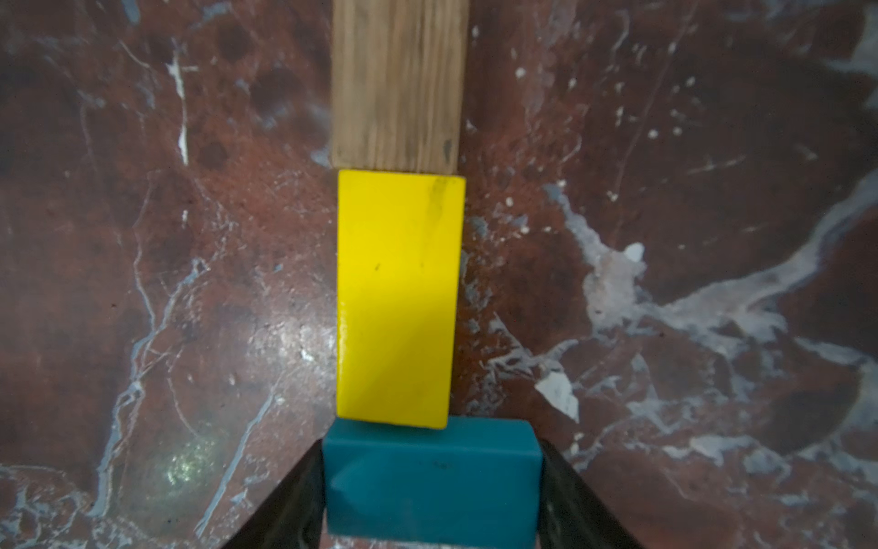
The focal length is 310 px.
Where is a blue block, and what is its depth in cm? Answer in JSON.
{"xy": [416, 485], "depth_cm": 8.4}
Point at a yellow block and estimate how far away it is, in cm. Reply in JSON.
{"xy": [400, 212], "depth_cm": 7.3}
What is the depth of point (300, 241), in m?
0.09
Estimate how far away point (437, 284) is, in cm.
7.5
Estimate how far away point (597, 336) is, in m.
0.09
